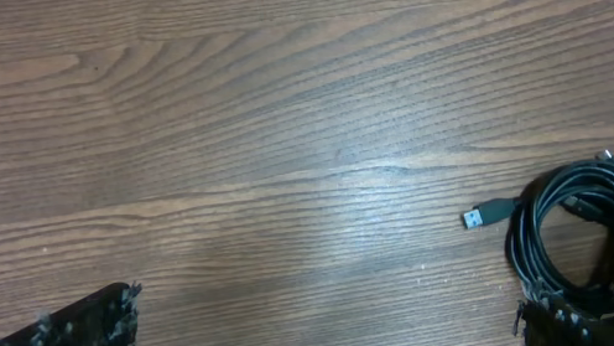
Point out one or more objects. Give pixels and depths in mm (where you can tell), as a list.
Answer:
- cables (523, 247)
- silvery plug (474, 216): 293 mm

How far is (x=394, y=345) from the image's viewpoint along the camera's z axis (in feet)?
0.936

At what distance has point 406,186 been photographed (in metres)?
0.301

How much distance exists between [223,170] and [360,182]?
0.103m

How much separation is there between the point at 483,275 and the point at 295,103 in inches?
7.56

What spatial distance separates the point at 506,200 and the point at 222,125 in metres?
0.224

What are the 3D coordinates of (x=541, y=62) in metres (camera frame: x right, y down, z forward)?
(0.192, -0.090, 0.313)

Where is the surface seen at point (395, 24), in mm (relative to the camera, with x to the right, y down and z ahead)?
(72, -121, 320)

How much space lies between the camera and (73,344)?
0.253 ft

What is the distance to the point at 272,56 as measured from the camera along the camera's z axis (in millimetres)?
318

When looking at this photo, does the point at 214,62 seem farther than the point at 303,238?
Yes

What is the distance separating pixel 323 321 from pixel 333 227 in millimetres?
67

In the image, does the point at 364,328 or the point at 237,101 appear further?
the point at 237,101

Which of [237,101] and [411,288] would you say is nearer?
[411,288]

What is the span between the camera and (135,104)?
1.032ft

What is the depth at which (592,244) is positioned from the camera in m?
0.291

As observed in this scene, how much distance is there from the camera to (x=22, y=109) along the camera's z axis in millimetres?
316

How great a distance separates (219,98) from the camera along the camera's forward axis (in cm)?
31.4
